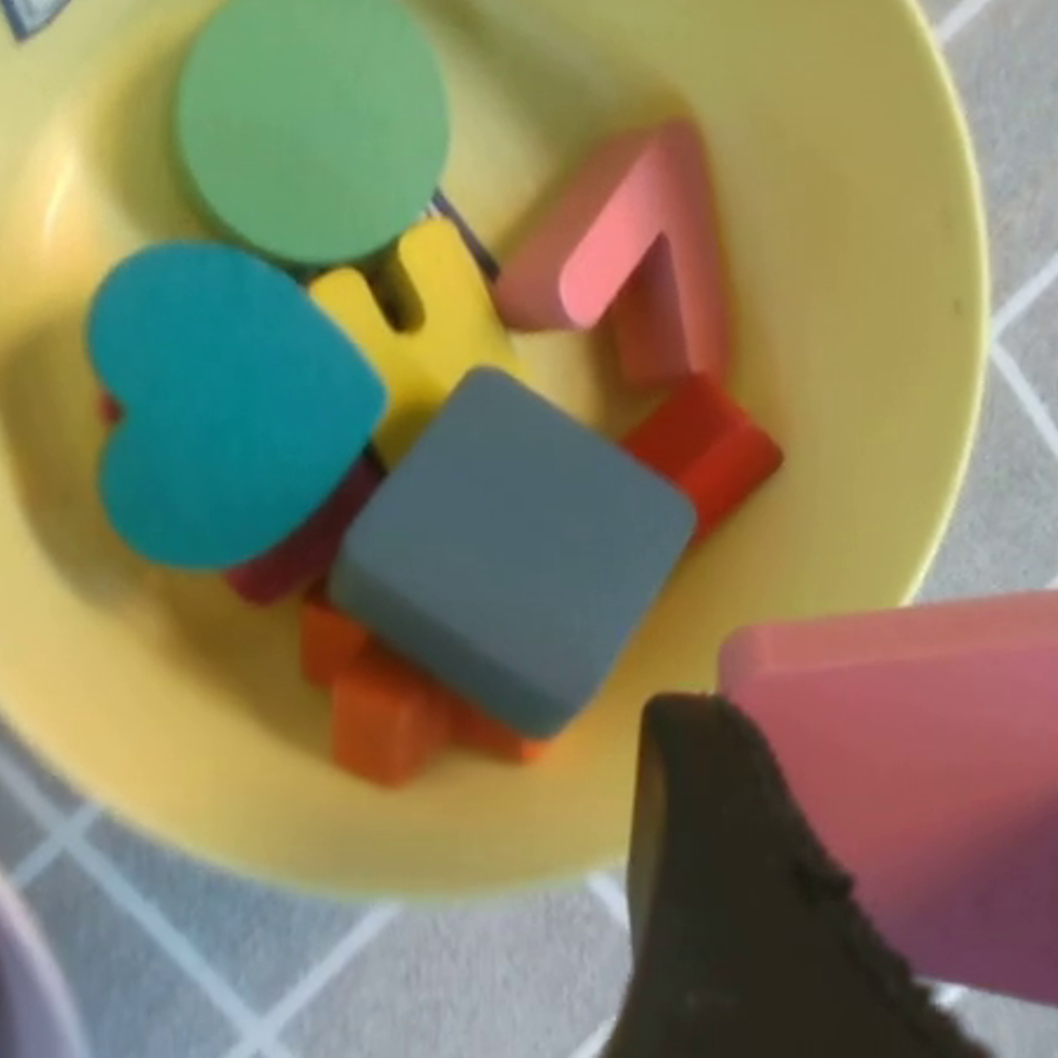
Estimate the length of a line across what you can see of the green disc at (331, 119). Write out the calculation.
Physical size ≈ 3.2 cm
Edges: (175, 119), (450, 119)
Size in the image = 450 - 175 = 275 px
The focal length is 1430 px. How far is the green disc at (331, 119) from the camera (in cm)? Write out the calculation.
Distance = focal length * physical size / size in the image = 1430 * 3.2 / 275 = 16.6 cm
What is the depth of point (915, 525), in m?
0.17
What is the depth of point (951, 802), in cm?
11.2
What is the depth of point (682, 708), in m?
0.11
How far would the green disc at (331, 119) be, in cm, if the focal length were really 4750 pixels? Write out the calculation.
Distance = focal length * physical size / size in the image = 4750 * 3.2 / 275 = 55.3 cm
